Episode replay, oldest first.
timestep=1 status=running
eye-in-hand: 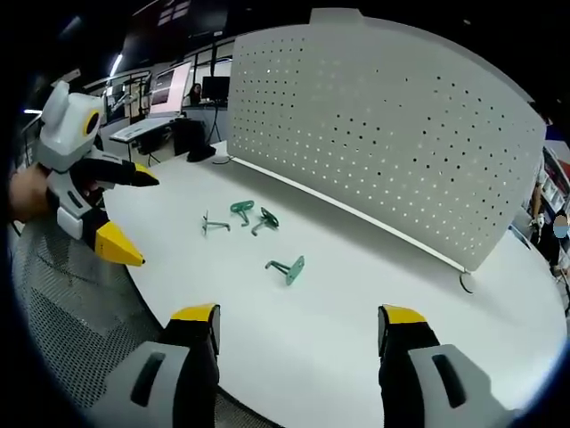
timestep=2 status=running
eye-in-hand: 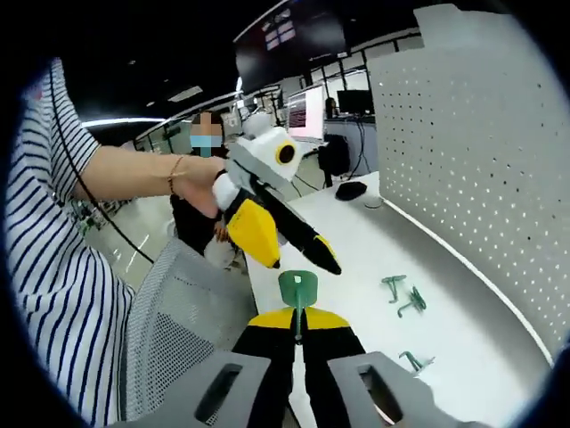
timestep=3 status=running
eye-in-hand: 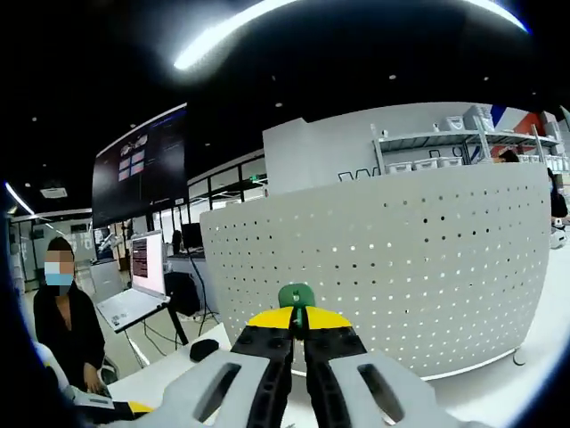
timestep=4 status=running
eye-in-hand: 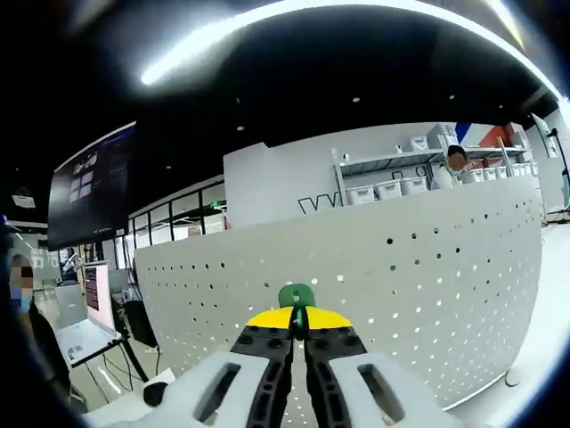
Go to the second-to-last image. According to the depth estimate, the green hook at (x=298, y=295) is 12 cm from the camera.
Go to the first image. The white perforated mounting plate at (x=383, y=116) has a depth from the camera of 26 cm.
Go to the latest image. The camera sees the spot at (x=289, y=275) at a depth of 18 cm.
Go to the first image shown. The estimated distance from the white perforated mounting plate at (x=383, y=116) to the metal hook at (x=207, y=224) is 35 cm.
